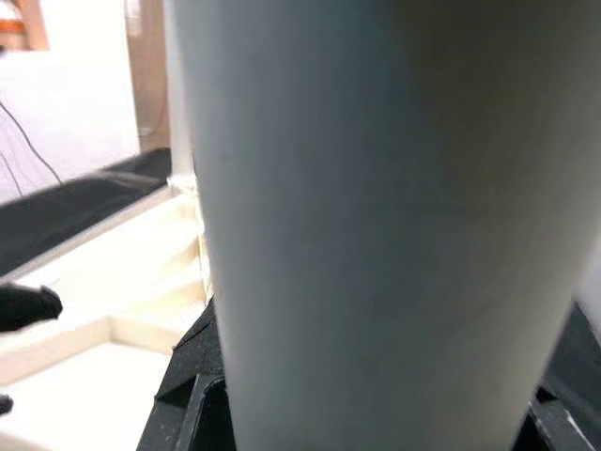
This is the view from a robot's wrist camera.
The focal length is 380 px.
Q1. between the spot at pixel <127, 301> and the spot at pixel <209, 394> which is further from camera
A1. spot at pixel <127, 301>

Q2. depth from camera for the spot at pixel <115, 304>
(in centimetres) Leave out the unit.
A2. 39.4

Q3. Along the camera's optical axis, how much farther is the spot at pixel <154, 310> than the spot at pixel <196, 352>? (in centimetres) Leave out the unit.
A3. 31.5

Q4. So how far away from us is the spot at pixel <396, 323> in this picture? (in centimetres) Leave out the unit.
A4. 4.7

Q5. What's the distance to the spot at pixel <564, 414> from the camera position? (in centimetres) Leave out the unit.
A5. 6.3

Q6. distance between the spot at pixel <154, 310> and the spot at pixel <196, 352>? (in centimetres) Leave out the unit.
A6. 34.7

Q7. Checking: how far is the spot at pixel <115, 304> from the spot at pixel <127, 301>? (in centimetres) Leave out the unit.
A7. 1.2

